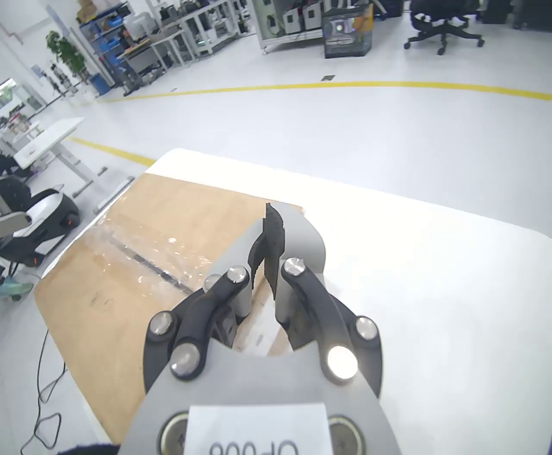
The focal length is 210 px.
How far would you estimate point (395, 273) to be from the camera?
291 mm

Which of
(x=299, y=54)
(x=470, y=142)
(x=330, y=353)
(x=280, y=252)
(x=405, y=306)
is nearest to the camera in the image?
(x=330, y=353)

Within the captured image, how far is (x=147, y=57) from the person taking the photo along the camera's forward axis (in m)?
4.167

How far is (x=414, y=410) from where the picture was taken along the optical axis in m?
0.203

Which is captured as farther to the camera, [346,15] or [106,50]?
[106,50]

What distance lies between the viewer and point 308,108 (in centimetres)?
181.1

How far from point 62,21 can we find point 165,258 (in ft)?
22.770

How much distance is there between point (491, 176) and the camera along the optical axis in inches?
37.87

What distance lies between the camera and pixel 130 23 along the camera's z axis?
12.487ft

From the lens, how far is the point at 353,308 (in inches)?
11.14

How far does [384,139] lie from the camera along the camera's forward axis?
4.352 ft

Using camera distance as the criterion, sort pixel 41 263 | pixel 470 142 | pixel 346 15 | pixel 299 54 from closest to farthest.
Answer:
pixel 470 142, pixel 41 263, pixel 346 15, pixel 299 54

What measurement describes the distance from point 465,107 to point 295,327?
6.446 feet

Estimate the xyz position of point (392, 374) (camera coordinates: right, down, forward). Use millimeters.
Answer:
(144, 183, 229)

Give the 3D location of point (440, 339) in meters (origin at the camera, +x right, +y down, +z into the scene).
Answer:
(0.206, 0.145, 0.232)

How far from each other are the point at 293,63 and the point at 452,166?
2346 mm

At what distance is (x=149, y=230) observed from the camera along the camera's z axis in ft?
0.863

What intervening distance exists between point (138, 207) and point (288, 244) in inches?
11.39

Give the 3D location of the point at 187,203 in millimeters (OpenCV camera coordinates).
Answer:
(-108, -20, 270)

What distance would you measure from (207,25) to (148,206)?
5411 millimetres

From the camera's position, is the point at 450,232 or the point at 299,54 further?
the point at 299,54

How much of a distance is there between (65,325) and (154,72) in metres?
5.629

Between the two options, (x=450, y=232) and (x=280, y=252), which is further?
(x=450, y=232)
